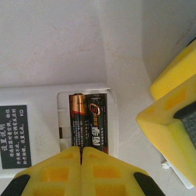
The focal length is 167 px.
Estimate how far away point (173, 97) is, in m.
0.065
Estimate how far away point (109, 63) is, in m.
0.108
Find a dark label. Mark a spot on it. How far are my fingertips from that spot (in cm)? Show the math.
Where the fingertips would meet: at (81, 156), depth ~ 9.4 cm
Dark label: at (14, 136), depth ~ 9.2 cm
Forward = object depth - fingertip depth = 9.2 - 9.4 = -0.2 cm
Right of the fingertips ~ -3.8 cm
Down from the fingertips ~ -1.1 cm
Total distance = sqrt(forward**2 + right**2 + down**2) = sqrt((-0.2)**2 + (-3.8)**2 + (-1.1)**2) = 4.0 cm
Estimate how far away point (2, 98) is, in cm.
9.0
